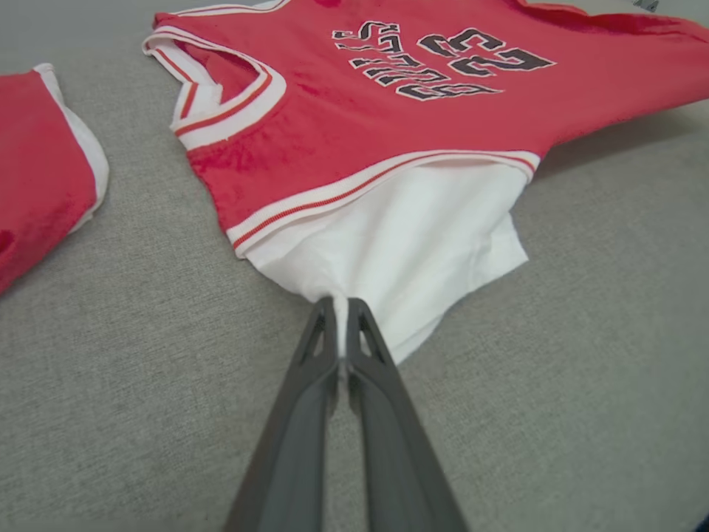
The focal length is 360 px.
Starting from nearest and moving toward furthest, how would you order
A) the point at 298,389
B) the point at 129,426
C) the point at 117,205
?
the point at 298,389, the point at 129,426, the point at 117,205

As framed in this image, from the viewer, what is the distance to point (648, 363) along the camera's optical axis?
19.2cm

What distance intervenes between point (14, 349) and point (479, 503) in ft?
0.670

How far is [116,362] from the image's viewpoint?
147mm

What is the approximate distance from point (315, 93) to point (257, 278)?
14.0cm

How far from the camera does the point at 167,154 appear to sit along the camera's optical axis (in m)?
0.210

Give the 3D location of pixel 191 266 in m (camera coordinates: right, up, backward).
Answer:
(-0.078, 0.000, -0.173)

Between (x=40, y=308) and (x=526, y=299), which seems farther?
(x=526, y=299)

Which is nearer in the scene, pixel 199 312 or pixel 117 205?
pixel 199 312

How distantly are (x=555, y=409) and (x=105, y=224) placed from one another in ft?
0.781

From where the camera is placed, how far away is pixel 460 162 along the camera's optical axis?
187 mm

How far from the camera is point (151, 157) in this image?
20.7 centimetres

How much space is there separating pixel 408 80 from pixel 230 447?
26.0cm

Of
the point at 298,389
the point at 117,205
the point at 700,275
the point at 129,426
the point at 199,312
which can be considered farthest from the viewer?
the point at 700,275

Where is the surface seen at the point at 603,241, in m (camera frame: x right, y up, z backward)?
(0.155, 0.015, -0.226)

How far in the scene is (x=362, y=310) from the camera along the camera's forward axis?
9.6 cm

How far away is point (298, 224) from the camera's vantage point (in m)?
0.184

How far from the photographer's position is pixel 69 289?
0.521ft

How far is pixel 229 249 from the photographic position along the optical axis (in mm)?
181

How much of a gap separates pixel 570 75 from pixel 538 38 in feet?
0.267

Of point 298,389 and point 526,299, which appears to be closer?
point 298,389

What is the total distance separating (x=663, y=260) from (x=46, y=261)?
13.70 inches

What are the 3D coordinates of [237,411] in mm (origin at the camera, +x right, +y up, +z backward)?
(-48, -60, -145)
